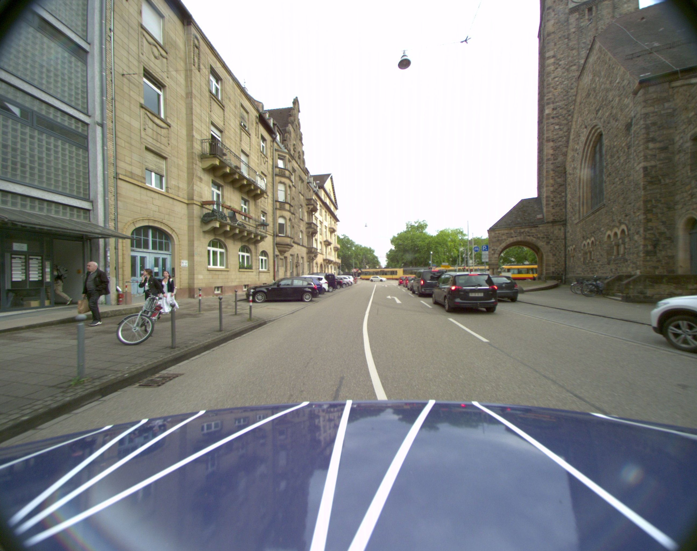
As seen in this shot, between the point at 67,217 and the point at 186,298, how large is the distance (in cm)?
593

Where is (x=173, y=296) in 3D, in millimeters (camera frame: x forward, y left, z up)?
(9034, 6522, -667)

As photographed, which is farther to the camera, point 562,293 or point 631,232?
point 562,293

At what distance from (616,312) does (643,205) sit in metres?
7.02

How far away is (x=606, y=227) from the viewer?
53.0 feet

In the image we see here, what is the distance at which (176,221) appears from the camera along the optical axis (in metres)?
13.0

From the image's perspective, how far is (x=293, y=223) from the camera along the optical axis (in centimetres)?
3053

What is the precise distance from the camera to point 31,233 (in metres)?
7.84

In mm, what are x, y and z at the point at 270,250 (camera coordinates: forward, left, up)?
(23912, 7787, 2729)

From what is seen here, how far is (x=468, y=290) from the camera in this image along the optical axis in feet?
29.7

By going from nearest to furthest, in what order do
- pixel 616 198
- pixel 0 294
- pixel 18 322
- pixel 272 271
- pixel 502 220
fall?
1. pixel 18 322
2. pixel 0 294
3. pixel 616 198
4. pixel 272 271
5. pixel 502 220

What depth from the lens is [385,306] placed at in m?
13.3

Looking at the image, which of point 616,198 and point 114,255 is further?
point 616,198

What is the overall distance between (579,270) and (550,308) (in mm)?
15550

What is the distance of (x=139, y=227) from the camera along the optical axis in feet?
36.2

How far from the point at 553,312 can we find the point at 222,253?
60.5ft

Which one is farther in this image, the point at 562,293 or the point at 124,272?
the point at 562,293

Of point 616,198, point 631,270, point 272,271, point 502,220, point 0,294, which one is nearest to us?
point 0,294

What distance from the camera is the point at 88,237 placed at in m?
7.82

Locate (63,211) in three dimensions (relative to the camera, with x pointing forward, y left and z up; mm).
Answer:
(8849, 10343, 2404)

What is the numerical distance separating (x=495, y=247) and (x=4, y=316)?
35.5m

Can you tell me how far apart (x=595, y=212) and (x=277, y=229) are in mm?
26528

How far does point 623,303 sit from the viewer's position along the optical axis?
11.0 m
